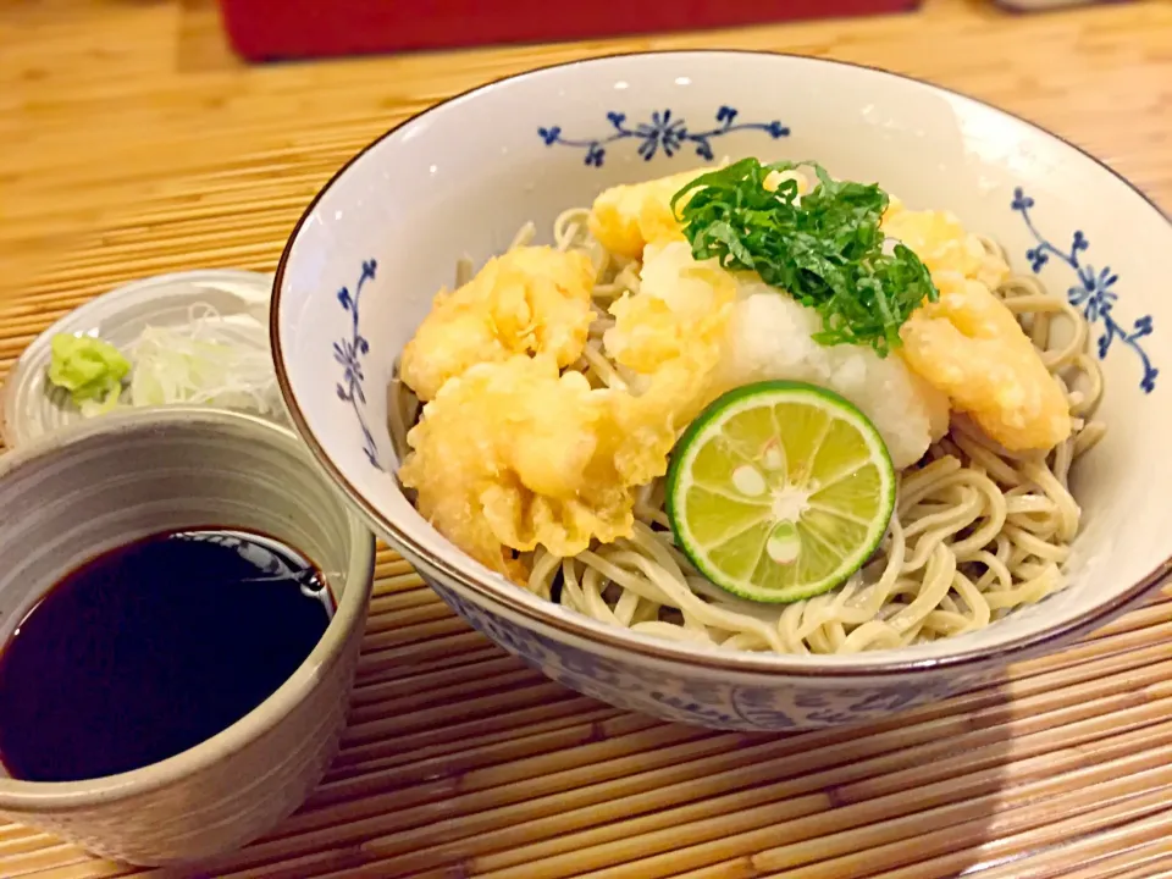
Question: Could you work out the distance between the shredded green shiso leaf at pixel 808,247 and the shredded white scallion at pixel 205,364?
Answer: 15 cm

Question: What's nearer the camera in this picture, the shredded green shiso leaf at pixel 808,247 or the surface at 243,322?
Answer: the shredded green shiso leaf at pixel 808,247

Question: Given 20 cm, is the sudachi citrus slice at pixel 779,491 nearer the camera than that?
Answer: no

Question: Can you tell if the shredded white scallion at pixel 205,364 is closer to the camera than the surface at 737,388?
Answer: no

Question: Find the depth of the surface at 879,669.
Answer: 21 cm

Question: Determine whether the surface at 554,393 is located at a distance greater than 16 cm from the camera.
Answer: yes

